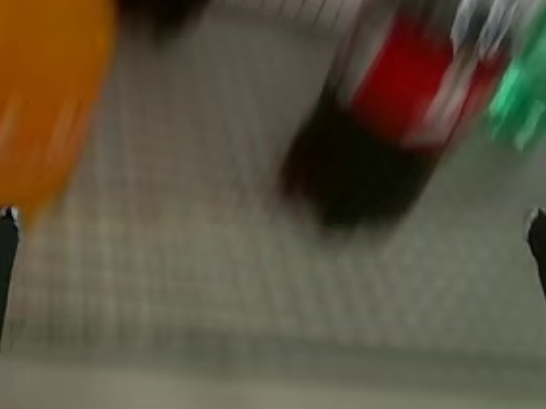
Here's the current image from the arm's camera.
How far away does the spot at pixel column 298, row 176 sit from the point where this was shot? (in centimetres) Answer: 33
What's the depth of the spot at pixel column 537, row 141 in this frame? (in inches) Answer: 18
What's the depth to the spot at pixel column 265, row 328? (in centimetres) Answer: 26
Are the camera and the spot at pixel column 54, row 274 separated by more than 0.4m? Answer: no
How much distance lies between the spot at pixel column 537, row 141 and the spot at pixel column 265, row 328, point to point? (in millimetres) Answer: 250
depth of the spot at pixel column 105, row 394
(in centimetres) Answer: 22
